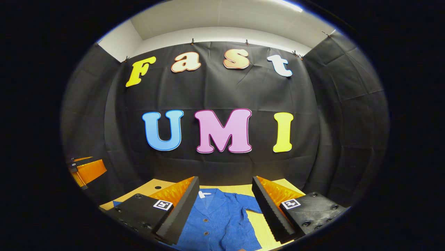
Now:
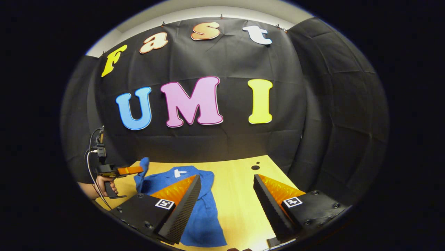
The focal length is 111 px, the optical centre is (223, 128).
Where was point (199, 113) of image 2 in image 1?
[230, 142]
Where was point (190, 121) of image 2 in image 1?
[221, 149]
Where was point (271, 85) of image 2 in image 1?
[292, 117]
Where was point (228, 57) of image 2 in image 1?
[258, 90]
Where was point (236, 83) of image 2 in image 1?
[264, 116]
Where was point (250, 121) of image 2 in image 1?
[274, 150]
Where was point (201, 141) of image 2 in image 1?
[229, 167]
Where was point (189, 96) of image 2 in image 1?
[223, 125]
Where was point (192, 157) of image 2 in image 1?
[218, 181]
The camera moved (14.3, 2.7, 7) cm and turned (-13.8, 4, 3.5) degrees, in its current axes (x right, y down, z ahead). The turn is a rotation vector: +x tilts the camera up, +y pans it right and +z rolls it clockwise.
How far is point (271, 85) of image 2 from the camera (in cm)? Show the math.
Match in image 1: (292, 117)
Lens distortion: too large to triangulate
Depth ≈ 65.2 cm
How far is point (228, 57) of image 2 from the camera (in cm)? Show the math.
Match in image 1: (258, 90)
Lens distortion: too large to triangulate
Depth ≈ 57.5 cm
